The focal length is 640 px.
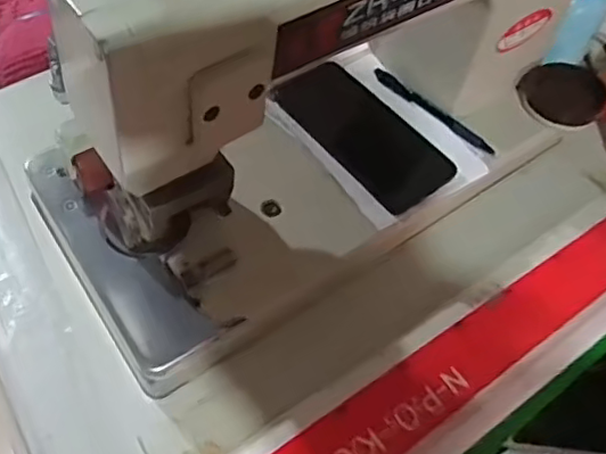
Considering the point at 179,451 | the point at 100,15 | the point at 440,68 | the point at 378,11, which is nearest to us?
the point at 100,15

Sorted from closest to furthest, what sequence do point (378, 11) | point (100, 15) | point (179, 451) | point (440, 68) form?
point (100, 15) < point (378, 11) < point (179, 451) < point (440, 68)

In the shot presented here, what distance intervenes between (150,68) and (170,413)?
0.922 ft

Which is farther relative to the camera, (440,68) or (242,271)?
(440,68)

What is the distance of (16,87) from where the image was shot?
628mm

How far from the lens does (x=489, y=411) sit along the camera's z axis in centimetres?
52.3

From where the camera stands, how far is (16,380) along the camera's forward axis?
1.609ft

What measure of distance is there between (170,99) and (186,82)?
14mm

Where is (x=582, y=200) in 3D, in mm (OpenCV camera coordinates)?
(260, -30, 673)

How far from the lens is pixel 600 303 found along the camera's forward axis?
592 mm

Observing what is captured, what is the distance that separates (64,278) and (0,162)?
0.492 ft

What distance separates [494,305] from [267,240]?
0.644 feet

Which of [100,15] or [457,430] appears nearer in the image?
[100,15]

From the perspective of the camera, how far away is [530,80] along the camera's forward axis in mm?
646

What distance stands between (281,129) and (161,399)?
25.2 centimetres

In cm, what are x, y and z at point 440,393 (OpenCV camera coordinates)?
(10.0, 12.3, 53.9)

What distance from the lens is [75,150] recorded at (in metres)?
0.484

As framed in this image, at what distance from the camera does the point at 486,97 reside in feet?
2.016

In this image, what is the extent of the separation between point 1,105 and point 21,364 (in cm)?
28.0

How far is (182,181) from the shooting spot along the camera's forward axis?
465 millimetres

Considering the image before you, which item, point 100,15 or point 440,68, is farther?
point 440,68

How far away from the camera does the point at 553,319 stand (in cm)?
57.9

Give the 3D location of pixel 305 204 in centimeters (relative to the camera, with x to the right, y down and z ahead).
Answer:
(0.1, -2.0, 55.0)
